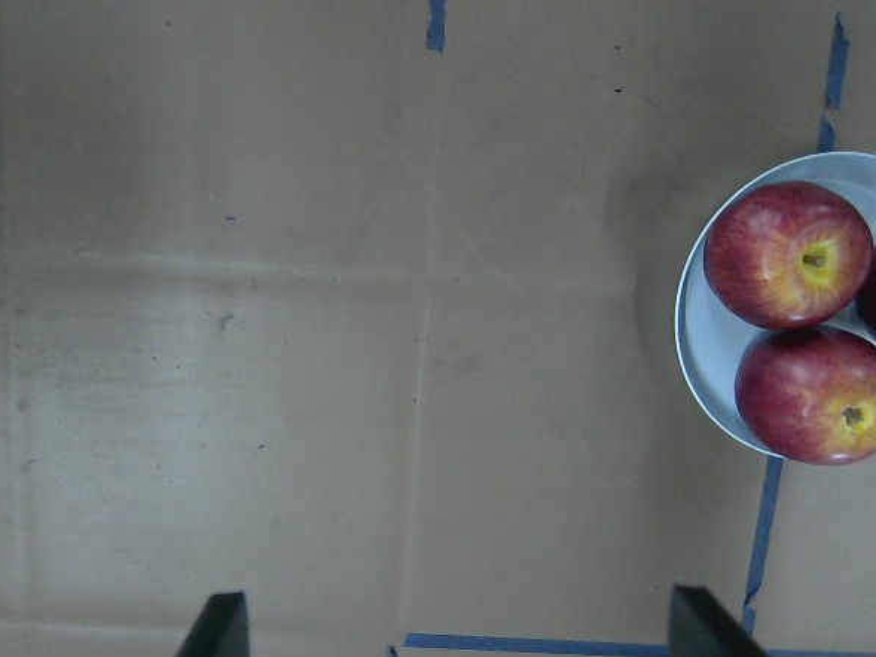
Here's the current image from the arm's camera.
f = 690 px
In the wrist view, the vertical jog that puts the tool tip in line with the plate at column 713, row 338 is 4.4 cm up.
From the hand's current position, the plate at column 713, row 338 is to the right.
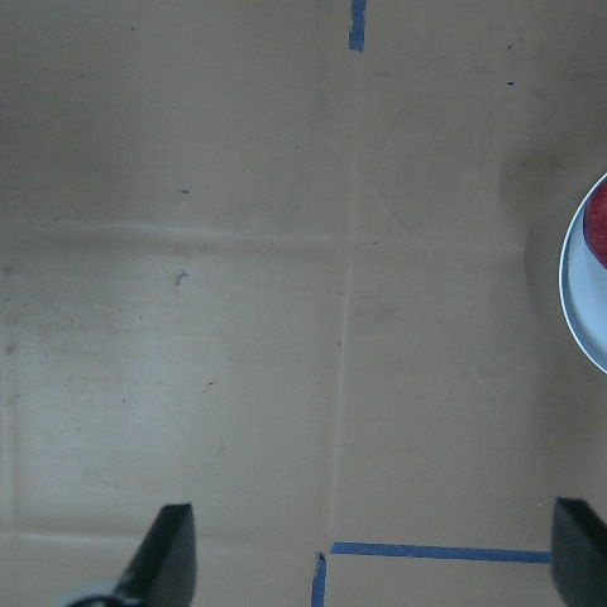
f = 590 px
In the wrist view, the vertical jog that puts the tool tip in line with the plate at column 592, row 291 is 4.1 cm up.
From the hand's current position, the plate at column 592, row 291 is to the right.
